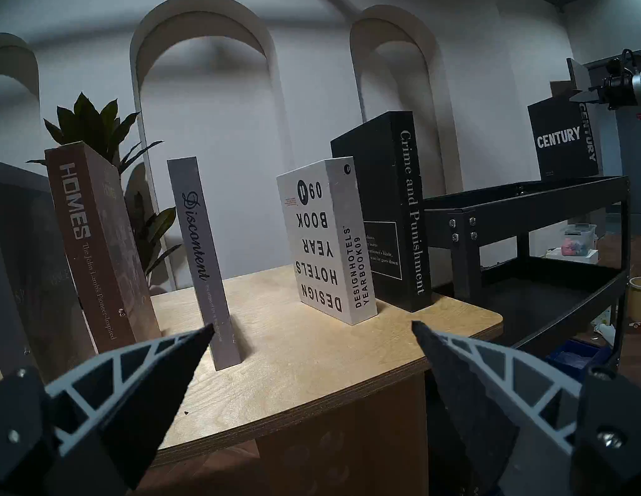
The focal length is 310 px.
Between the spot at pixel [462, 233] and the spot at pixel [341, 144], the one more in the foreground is the spot at pixel [462, 233].
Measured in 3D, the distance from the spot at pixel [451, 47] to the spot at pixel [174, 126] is 2.06 m.
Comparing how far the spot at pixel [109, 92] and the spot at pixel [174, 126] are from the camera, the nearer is the spot at pixel [109, 92].
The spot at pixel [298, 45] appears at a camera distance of 1.70 m.
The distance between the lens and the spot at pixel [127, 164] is 1.30 m.
